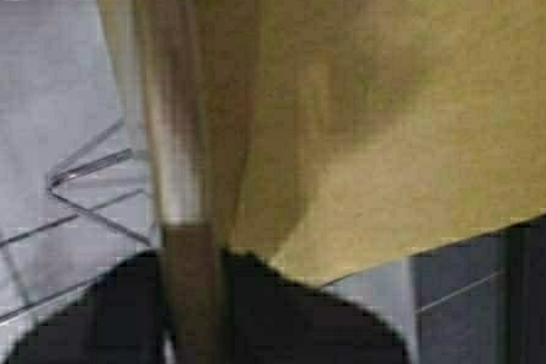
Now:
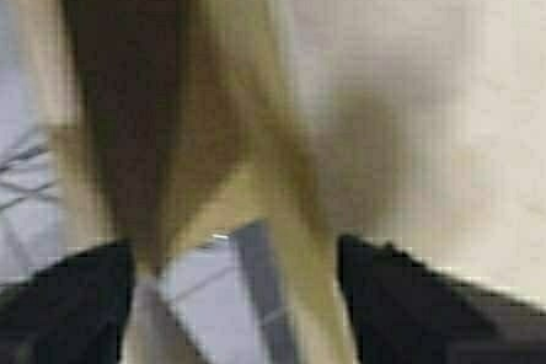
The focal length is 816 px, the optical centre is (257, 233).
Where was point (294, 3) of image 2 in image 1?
out of view
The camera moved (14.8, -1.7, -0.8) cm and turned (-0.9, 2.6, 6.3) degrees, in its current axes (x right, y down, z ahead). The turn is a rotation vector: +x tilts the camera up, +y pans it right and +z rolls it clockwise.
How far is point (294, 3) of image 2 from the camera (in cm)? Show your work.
Same point in image 1: out of view, so can't triangulate
Depth: about 32.3 cm
